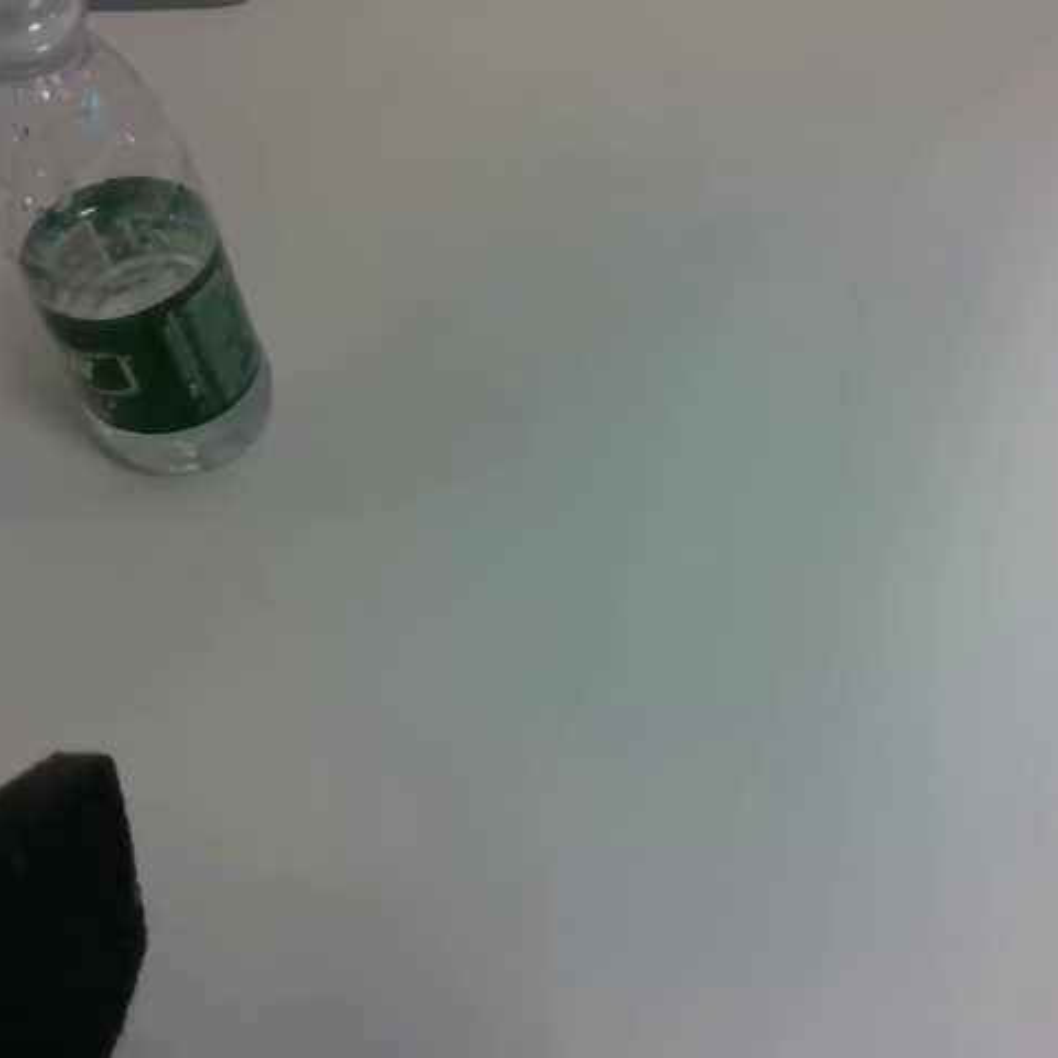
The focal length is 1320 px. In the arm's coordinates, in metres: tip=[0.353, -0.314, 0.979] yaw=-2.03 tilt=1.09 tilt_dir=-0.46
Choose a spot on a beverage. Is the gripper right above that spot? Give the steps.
Beverage: pixel (113, 265)
Going straight down, the gripper lands: below the image
Error right in the image ~ -0.146 m
Error up in the image ~ 0.228 m
Image right, in the arm's axes = (cos(yaw), sin(yaw)) = (cos(-2.03), sin(-2.03)) = (-0.443, -0.896)
Image up, in the arm's axes = (-sin(yaw), cos(yaw)) = (0.896, -0.443)
Move = error right * image right + error up * image up = -0.146 * (-0.443, -0.896) + 0.228 * (0.896, -0.443) = (0.269, 0.030) m
New position = tip + move = (0.353, -0.314) + (0.269, 0.030) = (0.622, -0.284) m
Length of the move = sqrt(0.269**2 + 0.030**2) = 0.271 m
Lined up (within 0.02 m)? 0.271 >= 0.02, so no
